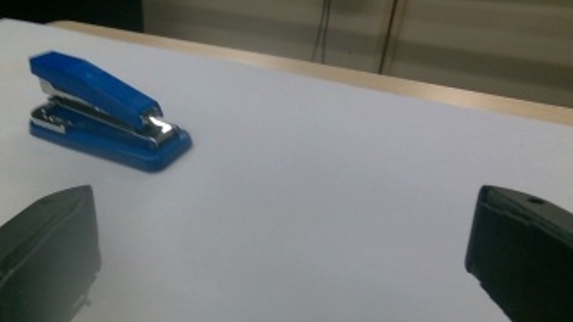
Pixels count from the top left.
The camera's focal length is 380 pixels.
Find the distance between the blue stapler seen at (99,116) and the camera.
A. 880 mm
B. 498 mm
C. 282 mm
C
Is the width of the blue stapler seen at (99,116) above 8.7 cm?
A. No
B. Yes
A
